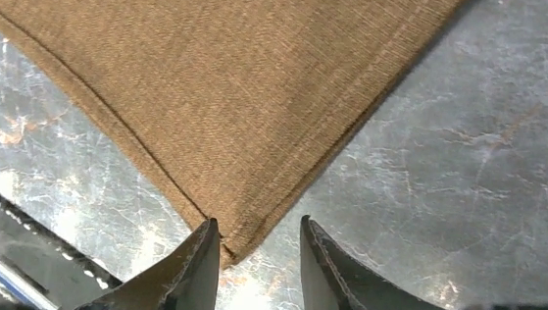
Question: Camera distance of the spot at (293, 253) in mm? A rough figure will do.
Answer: 187

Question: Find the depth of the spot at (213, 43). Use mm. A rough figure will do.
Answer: 184

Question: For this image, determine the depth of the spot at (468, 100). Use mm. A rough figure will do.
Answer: 145

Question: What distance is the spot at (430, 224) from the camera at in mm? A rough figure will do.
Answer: 158

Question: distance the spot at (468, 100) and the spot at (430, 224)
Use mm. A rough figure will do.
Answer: 46

